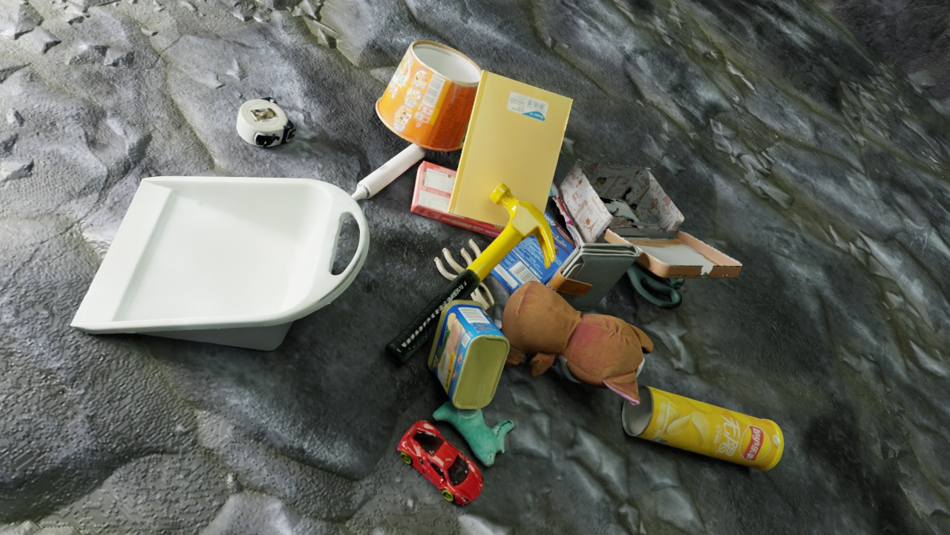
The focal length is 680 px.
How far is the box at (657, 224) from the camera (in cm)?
104.8
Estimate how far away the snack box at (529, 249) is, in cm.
100.4
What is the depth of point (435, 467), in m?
0.740
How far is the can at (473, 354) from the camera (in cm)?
79.0
